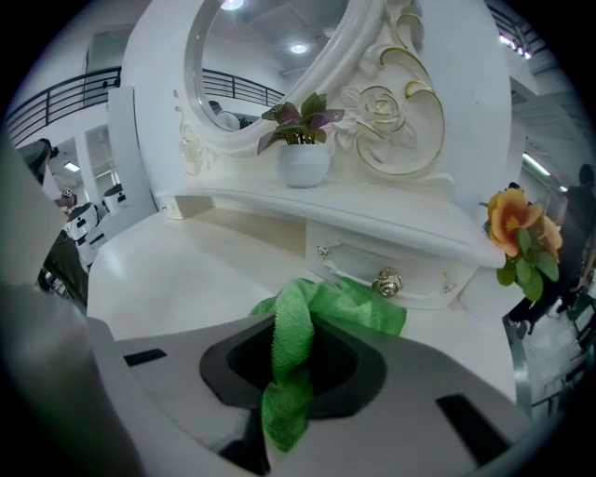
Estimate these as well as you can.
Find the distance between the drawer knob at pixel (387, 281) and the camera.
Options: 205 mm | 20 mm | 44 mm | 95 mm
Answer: 95 mm
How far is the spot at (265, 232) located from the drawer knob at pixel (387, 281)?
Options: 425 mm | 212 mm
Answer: 212 mm
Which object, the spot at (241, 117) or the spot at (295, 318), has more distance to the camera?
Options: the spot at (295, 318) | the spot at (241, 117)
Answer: the spot at (241, 117)
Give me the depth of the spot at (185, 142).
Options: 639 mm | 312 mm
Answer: 312 mm
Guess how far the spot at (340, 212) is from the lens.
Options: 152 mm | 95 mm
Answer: 95 mm
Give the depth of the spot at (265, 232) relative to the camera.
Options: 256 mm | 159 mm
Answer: 256 mm
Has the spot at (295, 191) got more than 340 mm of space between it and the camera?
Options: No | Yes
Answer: No
